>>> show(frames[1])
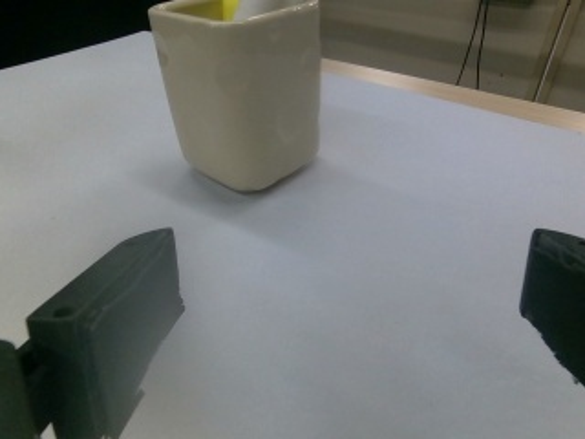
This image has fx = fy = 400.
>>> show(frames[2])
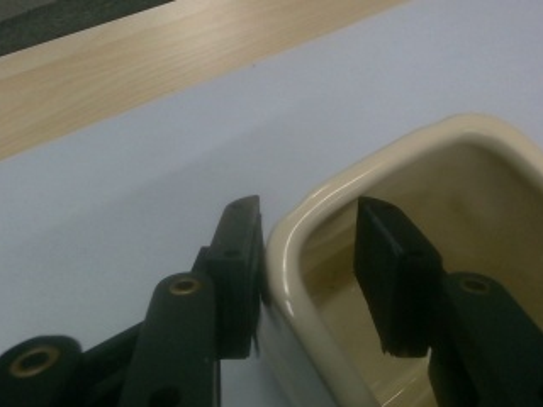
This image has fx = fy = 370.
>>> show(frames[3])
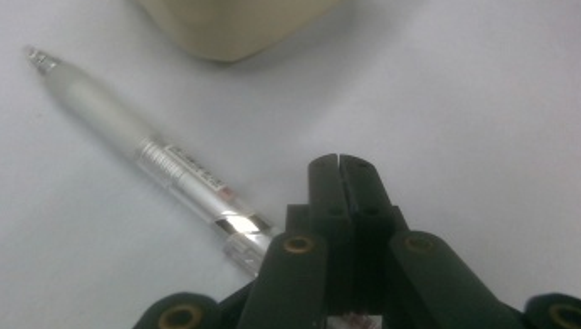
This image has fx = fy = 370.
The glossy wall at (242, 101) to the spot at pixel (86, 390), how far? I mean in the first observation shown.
About 181 mm.
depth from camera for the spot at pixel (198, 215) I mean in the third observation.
About 108 mm.
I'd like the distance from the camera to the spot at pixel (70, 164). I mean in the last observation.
About 110 mm.
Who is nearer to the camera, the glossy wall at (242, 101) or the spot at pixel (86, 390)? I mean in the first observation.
The spot at pixel (86, 390).
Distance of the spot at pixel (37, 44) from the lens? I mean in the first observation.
About 734 mm.
